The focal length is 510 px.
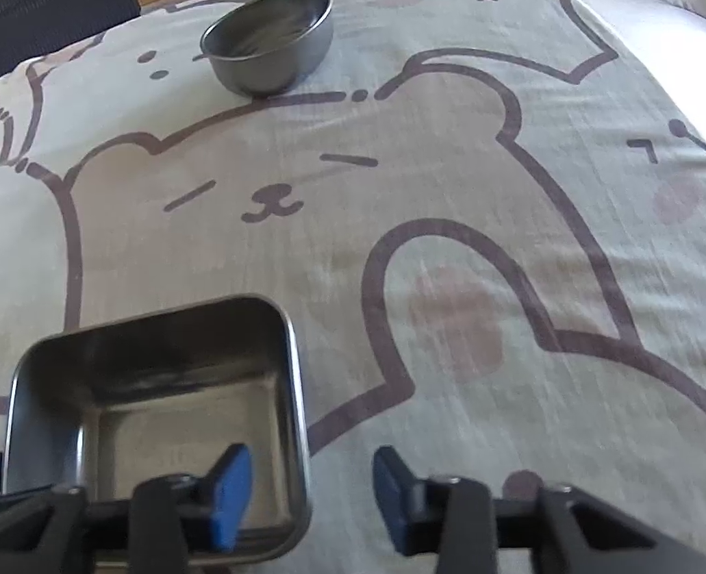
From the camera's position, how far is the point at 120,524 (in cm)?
7.7

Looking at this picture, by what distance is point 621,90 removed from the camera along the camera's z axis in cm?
32.9

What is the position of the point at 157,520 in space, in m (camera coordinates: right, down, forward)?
(-0.031, 0.037, 0.071)

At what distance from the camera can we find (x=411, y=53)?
1.205 ft

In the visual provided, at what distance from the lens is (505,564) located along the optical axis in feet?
0.563

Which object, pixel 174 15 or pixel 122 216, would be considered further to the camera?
pixel 174 15

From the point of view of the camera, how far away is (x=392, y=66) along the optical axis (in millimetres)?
359

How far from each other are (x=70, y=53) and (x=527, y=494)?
575mm

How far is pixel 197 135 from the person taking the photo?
0.340 meters

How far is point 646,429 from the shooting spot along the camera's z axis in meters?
0.204

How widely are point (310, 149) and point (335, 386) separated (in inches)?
6.27

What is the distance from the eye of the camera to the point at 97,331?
0.626 ft

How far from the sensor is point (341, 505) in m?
0.204

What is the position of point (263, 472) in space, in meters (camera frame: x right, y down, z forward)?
(-0.039, 0.081, 0.211)

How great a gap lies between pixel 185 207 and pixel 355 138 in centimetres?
11.6

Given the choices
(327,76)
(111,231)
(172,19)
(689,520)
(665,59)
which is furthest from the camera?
(665,59)

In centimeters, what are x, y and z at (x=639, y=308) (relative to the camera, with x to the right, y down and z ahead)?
(15.0, 0.8, 23.6)

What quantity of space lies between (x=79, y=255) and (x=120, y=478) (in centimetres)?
15.5

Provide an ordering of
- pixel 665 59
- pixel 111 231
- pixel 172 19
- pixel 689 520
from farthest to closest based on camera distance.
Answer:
pixel 665 59 > pixel 172 19 > pixel 111 231 > pixel 689 520

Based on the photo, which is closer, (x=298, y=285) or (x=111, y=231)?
(x=298, y=285)

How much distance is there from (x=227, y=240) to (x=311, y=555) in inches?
6.94

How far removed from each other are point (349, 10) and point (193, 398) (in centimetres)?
36.3

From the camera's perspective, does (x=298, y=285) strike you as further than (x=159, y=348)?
Yes
